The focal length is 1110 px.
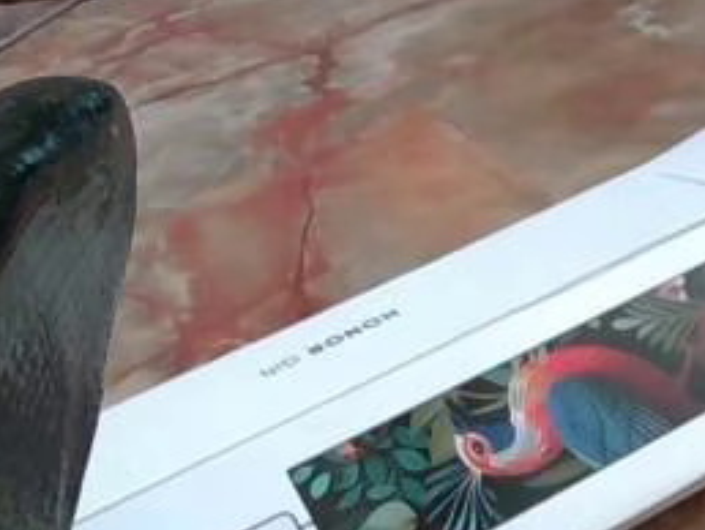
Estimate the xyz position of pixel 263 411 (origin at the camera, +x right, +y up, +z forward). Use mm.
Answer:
(-22, -36, 282)

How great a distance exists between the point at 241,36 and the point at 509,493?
546 mm

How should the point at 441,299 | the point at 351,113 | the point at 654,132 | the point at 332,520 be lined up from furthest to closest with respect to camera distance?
the point at 351,113, the point at 654,132, the point at 441,299, the point at 332,520

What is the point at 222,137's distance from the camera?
570 millimetres

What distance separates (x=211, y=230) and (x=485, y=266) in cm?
18.0

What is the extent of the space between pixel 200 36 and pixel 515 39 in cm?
27.3

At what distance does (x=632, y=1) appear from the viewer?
591mm

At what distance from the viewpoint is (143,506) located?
260mm

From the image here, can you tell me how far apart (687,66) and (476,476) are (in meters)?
0.30

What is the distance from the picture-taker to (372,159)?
1.604 ft

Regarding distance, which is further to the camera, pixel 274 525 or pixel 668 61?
pixel 668 61

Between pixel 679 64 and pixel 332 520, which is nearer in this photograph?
pixel 332 520

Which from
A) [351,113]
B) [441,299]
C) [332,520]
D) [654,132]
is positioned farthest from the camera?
[351,113]

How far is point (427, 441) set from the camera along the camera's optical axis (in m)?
0.26

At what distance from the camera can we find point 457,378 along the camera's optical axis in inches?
10.69

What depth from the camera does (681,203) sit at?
31.7 cm

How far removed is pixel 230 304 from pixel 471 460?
167mm

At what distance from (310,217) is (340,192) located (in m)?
0.02

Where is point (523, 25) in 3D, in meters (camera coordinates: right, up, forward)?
(0.095, 0.134, 0.607)

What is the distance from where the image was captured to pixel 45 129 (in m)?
0.08

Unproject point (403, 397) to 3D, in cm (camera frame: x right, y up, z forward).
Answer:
(1.2, -3.1, 27.0)

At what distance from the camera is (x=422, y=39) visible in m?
0.63

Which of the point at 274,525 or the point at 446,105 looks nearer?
the point at 274,525
